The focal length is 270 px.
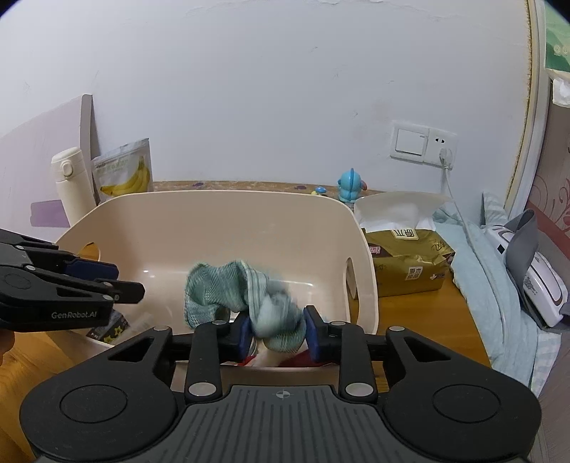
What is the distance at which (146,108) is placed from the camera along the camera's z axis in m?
0.537

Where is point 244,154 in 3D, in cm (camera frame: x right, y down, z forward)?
(-9.1, -22.8, 59.7)

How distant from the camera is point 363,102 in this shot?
19.58 inches

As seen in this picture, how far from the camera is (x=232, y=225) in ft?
1.016

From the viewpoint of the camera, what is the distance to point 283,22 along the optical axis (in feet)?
1.333

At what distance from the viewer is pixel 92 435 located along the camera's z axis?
0.034 metres

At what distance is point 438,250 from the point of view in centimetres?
29.7

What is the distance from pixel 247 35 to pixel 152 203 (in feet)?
1.419

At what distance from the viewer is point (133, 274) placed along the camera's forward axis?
335 mm

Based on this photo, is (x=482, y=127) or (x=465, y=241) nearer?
(x=465, y=241)

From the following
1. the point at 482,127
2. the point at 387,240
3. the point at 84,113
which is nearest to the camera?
the point at 387,240

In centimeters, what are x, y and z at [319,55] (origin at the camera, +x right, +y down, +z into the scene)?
(7.7, -41.3, 44.6)

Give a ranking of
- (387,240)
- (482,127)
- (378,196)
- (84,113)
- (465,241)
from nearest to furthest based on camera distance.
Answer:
(378,196), (387,240), (465,241), (482,127), (84,113)

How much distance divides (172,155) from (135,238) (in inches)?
14.68

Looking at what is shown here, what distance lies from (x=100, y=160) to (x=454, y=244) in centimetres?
64.3

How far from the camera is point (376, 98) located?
486 millimetres

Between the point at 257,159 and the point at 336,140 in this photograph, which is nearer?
the point at 336,140

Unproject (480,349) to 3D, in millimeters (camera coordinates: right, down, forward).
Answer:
(239, 119, 241)

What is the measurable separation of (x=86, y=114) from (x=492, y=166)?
1.111 metres

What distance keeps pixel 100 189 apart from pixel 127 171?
61 millimetres

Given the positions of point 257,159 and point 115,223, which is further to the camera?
point 257,159

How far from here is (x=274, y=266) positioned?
1.094 ft

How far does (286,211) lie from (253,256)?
0.245 ft
